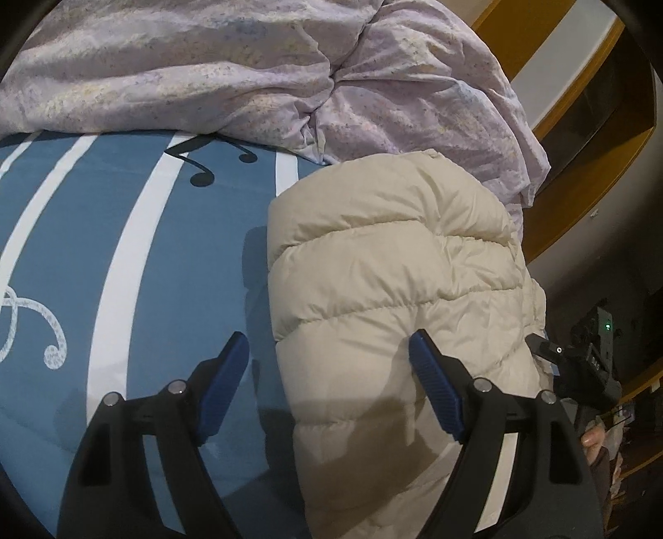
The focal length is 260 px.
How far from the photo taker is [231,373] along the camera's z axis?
89mm

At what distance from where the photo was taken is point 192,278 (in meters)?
0.16

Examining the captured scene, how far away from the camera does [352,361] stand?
0.358ft

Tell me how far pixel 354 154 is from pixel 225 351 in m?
0.30

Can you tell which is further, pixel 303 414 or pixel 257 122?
pixel 257 122

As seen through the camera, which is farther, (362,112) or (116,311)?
(362,112)

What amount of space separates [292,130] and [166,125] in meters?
0.15

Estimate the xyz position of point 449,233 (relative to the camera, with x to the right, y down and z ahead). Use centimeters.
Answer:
(7.8, -2.4, 15.2)

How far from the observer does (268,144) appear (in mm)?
279

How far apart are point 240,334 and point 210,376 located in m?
0.03

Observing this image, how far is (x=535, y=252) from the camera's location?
1.20 meters

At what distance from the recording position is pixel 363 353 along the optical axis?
0.11 meters

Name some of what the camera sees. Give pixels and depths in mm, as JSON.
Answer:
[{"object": "cream puffer jacket", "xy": [398, 274], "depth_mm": 121}, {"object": "blue bedsheet", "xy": [187, 256], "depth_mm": 166}, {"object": "crumpled lilac duvet", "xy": [256, 70], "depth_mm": 215}]

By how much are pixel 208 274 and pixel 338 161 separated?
0.24m

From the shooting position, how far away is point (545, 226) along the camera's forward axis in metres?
1.12

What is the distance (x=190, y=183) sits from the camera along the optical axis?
20.2 cm

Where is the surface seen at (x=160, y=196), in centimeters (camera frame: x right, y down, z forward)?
(-14.6, -6.3, 17.8)

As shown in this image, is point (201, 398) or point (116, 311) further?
point (116, 311)
